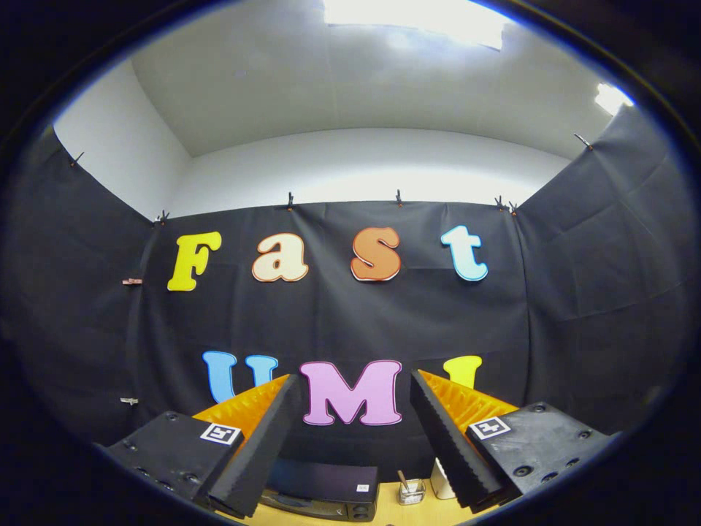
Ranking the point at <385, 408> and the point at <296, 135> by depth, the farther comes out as the point at <296, 135>.
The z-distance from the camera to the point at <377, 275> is 896 mm.
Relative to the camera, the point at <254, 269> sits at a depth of 921 mm.
